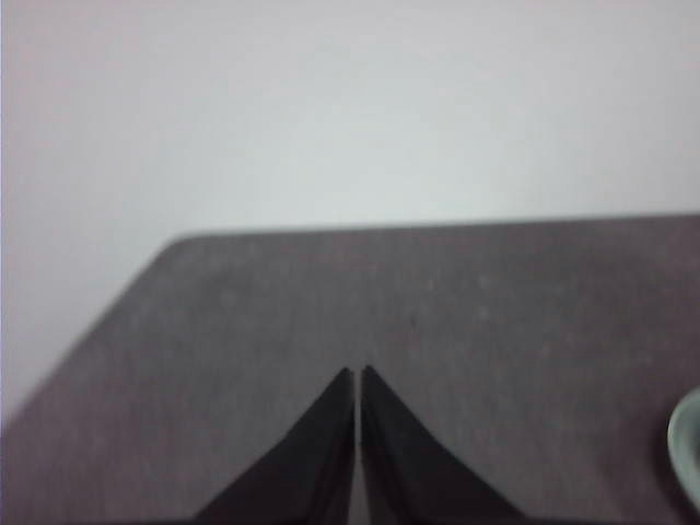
Checking: how far is point <583, 416> from point <237, 68>?
(A) 297 mm
(B) 2082 mm
(C) 568 mm
(D) 1088 mm
=> C
How far is point <88, 161> from me, looking through this camera?
(A) 1067 mm
(B) 455 mm
(C) 697 mm
=> C
How far is point <237, 68> from me, looking through this camera?
(A) 319 mm
(B) 1345 mm
(C) 655 mm
=> C
